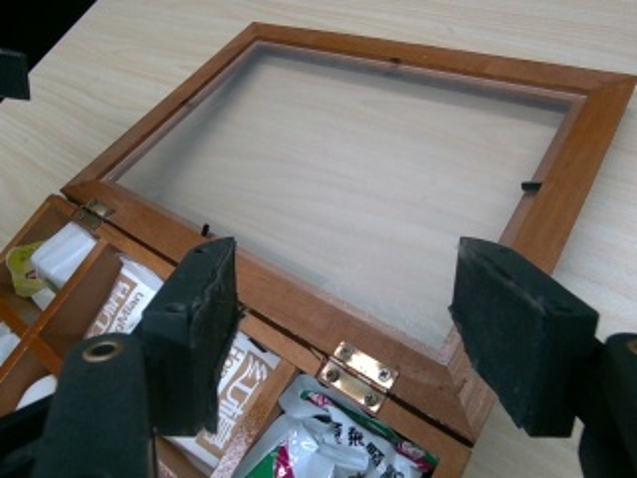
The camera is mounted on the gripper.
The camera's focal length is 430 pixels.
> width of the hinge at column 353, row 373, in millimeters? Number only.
15
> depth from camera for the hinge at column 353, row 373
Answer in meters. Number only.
0.15
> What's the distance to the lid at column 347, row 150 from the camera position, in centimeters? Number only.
27
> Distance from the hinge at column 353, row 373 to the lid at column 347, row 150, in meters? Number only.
0.15
